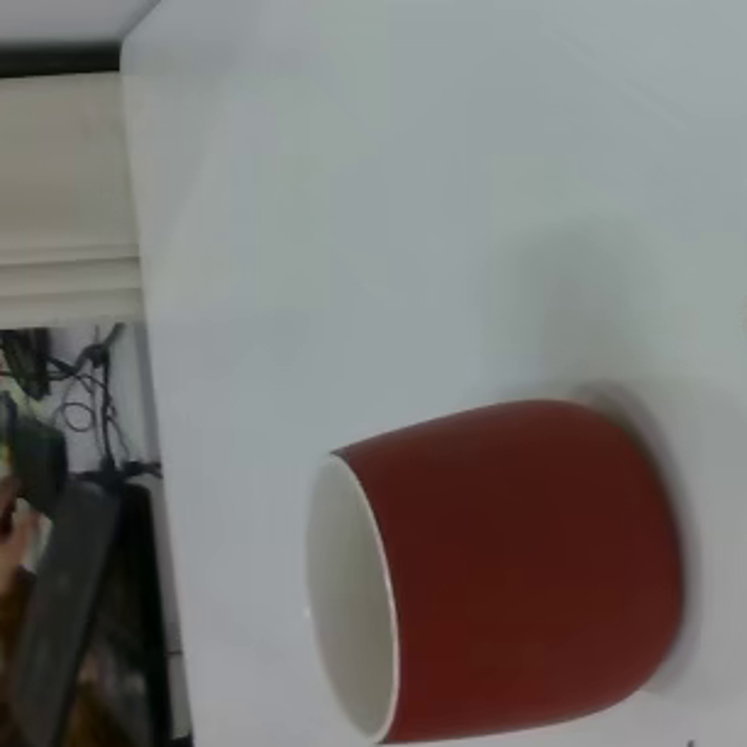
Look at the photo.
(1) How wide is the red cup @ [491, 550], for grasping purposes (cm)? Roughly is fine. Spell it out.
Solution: eleven centimetres
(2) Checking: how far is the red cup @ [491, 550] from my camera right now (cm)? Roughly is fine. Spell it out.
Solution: thirty-eight centimetres
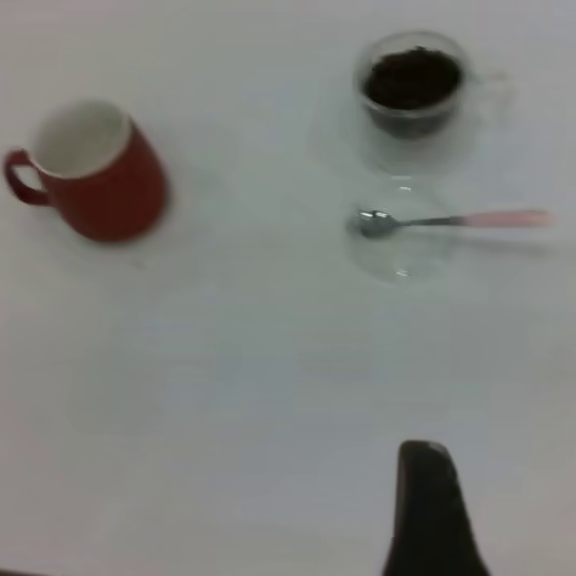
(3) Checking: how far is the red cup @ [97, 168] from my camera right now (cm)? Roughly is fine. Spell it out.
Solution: fifty-three centimetres
